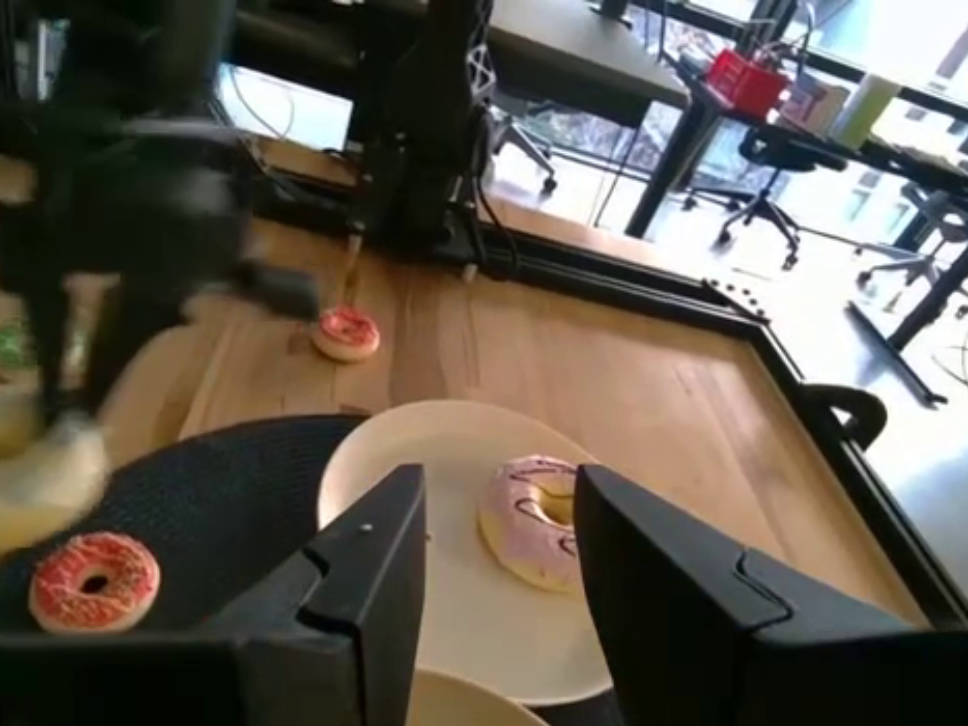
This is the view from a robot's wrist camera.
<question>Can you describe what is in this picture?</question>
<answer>A gripper's black fingers reach over a wooden table with donuts, pale plates and a round black mat, with another dark robot arm at the left and office chairs and windows in the background.</answer>
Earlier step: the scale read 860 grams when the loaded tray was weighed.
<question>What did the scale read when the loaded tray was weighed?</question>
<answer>The scale read 860 grams.</answer>
<question>How far do I shift left or right to line up with the plates seen at x=446, y=469? I need it in centimeters.</question>
<answer>1.2 cm left.</answer>
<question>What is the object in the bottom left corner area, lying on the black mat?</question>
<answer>A donut with red icing</answer>
<question>How far does the TCP still need to travel forward to reach the level of the plates seen at x=446, y=469? I need it in centimeters.</question>
<answer>27.5 cm.</answer>
